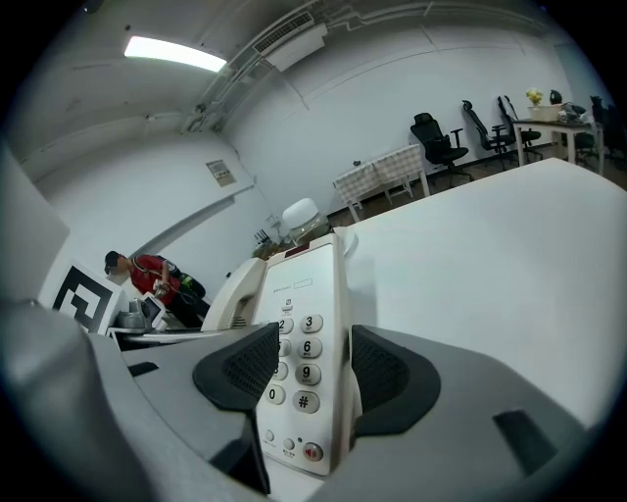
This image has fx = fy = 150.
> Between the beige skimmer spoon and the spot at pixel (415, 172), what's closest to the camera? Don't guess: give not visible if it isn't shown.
not visible
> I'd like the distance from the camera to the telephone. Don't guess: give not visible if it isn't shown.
11 cm
